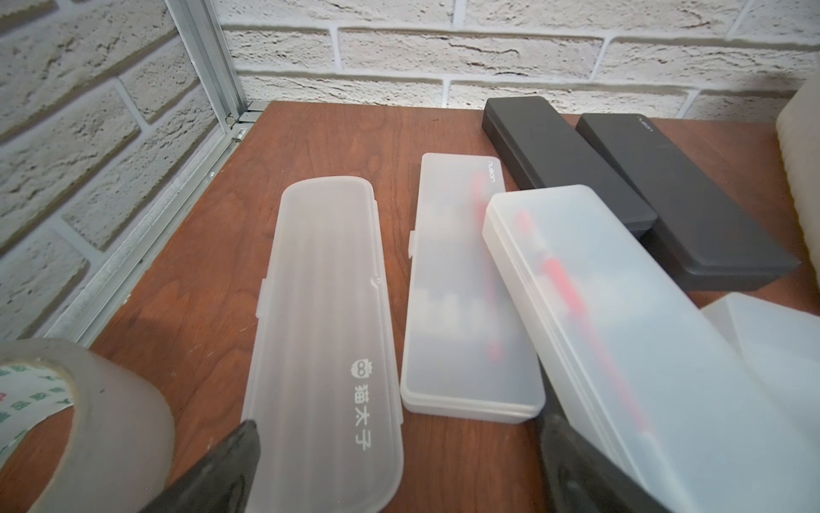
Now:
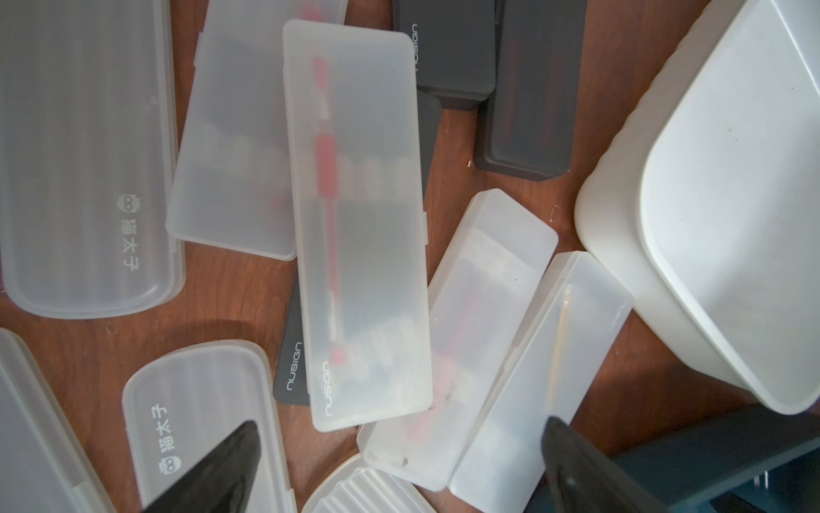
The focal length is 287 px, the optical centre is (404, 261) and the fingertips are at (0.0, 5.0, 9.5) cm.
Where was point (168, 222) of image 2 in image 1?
[402, 383]
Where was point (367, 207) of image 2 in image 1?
[619, 321]
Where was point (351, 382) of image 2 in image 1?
out of view
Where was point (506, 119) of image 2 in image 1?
[688, 234]
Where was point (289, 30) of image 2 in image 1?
[494, 201]
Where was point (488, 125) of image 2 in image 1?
[671, 245]
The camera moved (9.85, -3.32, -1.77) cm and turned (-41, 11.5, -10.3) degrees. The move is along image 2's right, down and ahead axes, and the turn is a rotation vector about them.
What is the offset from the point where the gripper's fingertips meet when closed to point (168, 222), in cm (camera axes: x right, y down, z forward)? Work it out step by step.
Match in image 1: (402, 383)
Lens distortion: small
With the camera's turn undone = (402, 383) rotated by (41, -11.5, 10.3) degrees = (340, 161)
Disparity in x = 340 - 168 = 172 px
Pixels from centre = 340 - 404 = -64 px
Depth = (focal length · move right - pixels from centre · move ahead) / disparity = (287 · 9.85 - (-64) · (-1.77)) / 172 = (2826.95 - 113.28) / 172 = 2713.67 / 172 = 15.8 cm
Right of the camera = (x - centre x) · depth / focal length = (168 - 404) · 15.8 / 287 = -13.0 cm
Down from the camera = (y - centre y) · depth / focal length = (222 - 261) · 15.8 / 287 = -2.1 cm
Offset = (right, down, depth) - fingertips = (-13.0, -2.1, 15.8) - (0.0, 5.0, 9.5) = (-13.0, -7.1, 6.3) cm
Between the fingers? no
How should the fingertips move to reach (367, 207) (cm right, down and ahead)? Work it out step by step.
Match in image 1: (619, 321)
Lens distortion: small
With the camera's turn undone = (619, 321) rotated by (41, -11.5, 10.3) degrees = (555, 141)
Disparity in x = 555 - 367 = 188 px
Pixels from centre = 555 - 404 = 151 px
Depth = (focal length · move right - pixels from centre · move ahead) / disparity = (287 · 9.85 - 151 · (-1.77)) / 188 = (2826.95 - (-267.27)) / 188 = 3094.22 / 188 = 16.5 cm
Right of the camera ≈ -2.1 cm
Down from the camera ≈ -2.9 cm
Offset = (right, down, depth) - fingertips = (-2.1, -2.9, 16.5) - (0.0, 5.0, 9.5) = (-2.1, -7.9, 7.0) cm
Between the fingers? no
